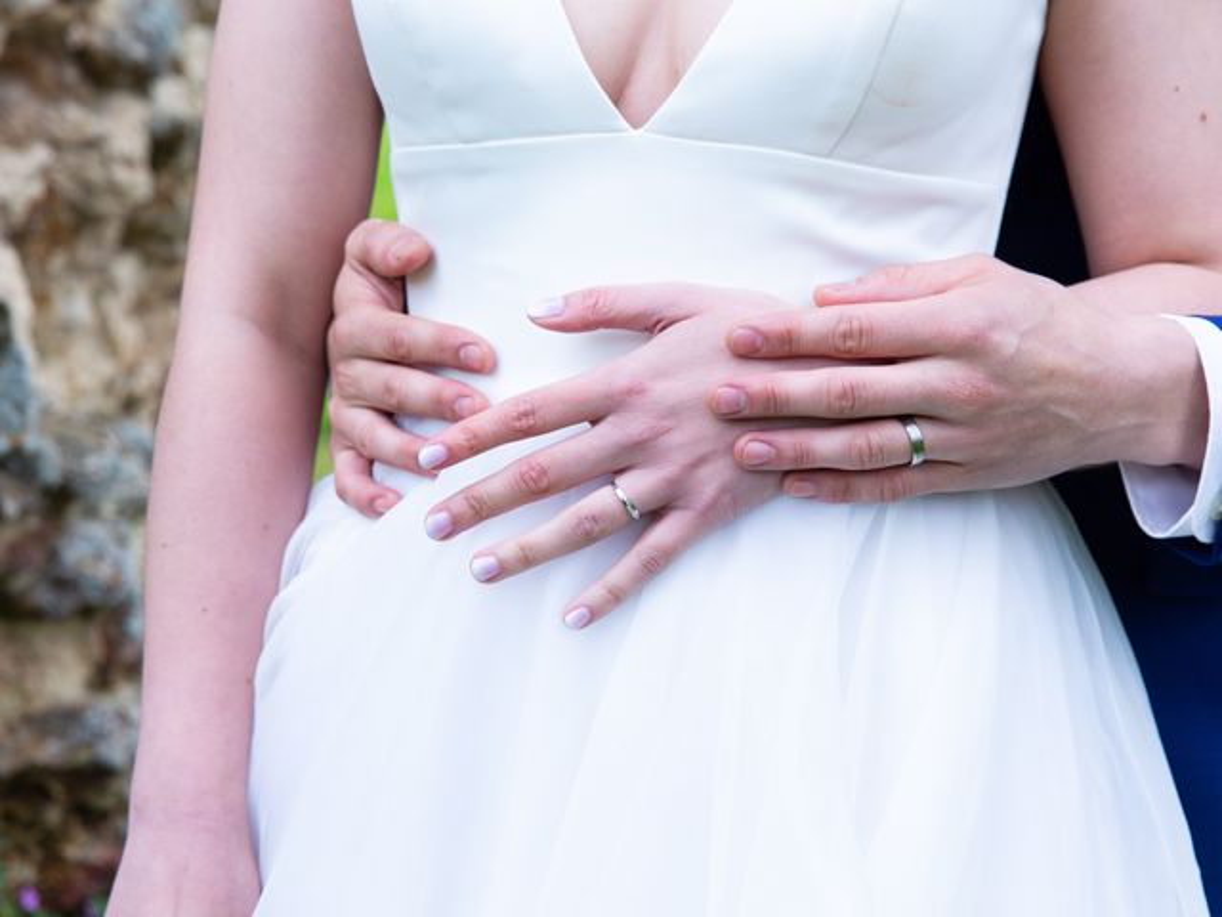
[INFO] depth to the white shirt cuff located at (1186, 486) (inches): 40.8
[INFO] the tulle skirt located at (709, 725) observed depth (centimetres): 94.4
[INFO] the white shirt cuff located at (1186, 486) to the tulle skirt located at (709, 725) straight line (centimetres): 25.7
